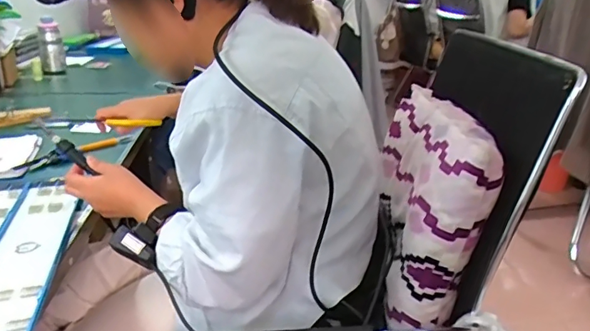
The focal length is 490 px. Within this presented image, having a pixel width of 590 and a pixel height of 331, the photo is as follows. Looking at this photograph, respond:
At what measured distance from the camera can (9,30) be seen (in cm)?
143.6

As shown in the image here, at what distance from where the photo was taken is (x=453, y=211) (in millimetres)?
564

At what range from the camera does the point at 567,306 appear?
1.468 metres

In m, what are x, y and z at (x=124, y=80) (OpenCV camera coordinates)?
(-0.639, -0.321, 1.870)

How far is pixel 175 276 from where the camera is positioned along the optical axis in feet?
2.059

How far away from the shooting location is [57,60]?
1.638m

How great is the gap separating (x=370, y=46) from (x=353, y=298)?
1.046m

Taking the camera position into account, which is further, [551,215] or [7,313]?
[551,215]

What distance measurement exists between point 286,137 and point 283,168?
0.035 m

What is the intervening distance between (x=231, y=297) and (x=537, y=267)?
1.303m

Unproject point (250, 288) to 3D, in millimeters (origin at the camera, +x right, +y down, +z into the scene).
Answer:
(-53, 148, 599)

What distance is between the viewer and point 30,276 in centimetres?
59.0

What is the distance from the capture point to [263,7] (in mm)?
635

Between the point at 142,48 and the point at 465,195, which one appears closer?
the point at 465,195

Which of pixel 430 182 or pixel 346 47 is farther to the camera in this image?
pixel 346 47

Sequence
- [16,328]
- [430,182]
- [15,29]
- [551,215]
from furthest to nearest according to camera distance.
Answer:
1. [551,215]
2. [15,29]
3. [430,182]
4. [16,328]

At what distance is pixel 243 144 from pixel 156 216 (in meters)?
0.224

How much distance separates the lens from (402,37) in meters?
2.444

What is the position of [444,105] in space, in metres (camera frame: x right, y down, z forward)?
(0.226, -0.091, 0.741)

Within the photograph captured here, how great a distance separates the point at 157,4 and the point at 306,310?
0.430 m

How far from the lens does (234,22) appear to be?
62.7 centimetres

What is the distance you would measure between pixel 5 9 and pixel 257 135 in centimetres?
127.1

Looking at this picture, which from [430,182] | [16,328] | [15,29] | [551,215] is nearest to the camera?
[16,328]
